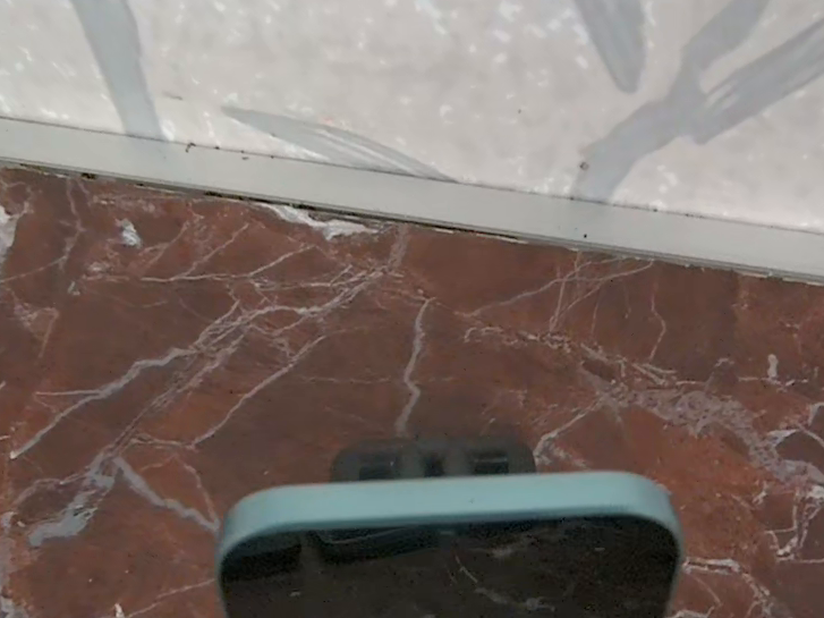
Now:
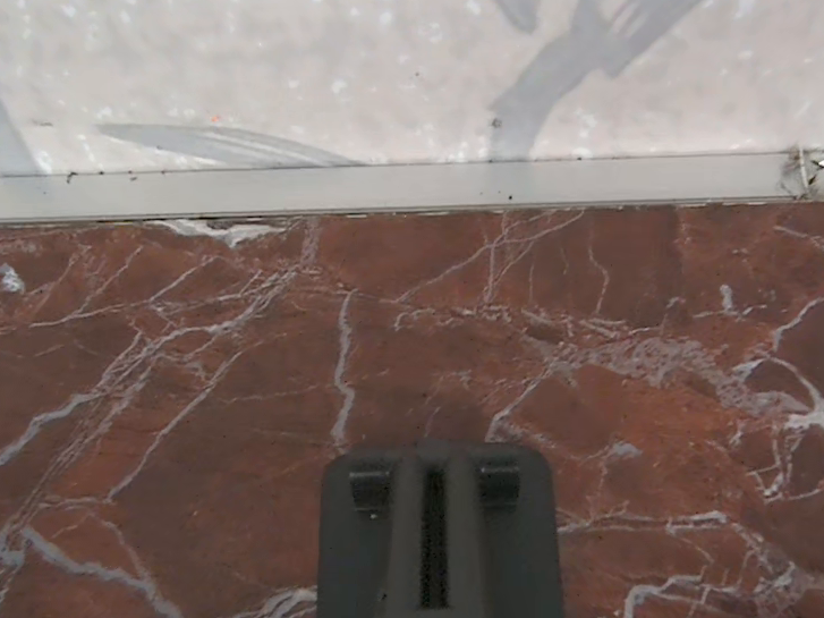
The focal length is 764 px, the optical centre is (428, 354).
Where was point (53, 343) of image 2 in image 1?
[160, 298]
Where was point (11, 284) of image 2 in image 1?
[130, 238]
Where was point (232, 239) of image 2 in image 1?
[330, 232]
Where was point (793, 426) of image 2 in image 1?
[815, 497]
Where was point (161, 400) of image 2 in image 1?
[248, 367]
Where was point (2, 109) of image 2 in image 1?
[142, 78]
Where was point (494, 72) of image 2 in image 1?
[590, 121]
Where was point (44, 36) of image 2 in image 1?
[193, 24]
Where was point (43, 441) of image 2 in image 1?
[141, 384]
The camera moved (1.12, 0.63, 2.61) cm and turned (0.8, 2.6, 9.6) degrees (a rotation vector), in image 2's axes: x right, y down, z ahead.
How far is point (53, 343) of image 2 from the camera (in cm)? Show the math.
Match in image 1: (160, 298)
Lens distortion: small
Without the rotation = (160, 298) rotated by (-0.8, -2.6, -9.6) degrees = (116, 357)
Disparity in x = 116 − 53 = 63 px
Pixels from centre = 116 − 428 = -312 px
Depth = (focal length × move right − pixels from centre × move ahead) ÷ disparity = (764 × 1.12 − (-312) × 2.61) ÷ 63 = (855.68 − (-814.32)) ÷ 63 = 1670 ÷ 63 = 26.5 cm
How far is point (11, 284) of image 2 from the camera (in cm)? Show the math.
Match in image 1: (130, 238)
Lens distortion: small
Without the rotation = (130, 238) rotated by (-0.8, -2.6, -9.6) degrees = (75, 302)
Disparity in x = 75 − 11 = 64 px
Pixels from centre = 75 − 428 = -353 px
Depth = (focal length × move right − pixels from centre × move ahead) ÷ disparity = (764 × 1.12 − (-353) × 2.61) ÷ 64 = (855.68 − (-921.33)) ÷ 64 = 1777.01 ÷ 64 = 27.8 cm
